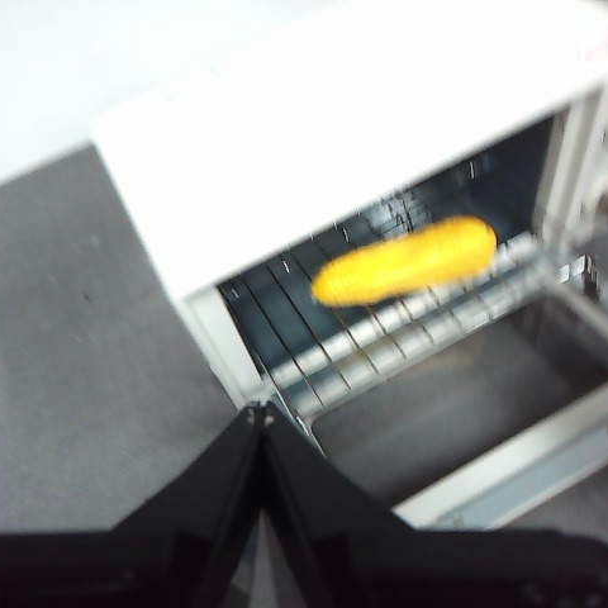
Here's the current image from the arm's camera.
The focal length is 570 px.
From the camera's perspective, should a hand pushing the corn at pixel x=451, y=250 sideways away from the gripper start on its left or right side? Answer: Left
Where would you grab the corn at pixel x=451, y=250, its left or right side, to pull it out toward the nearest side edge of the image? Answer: Right
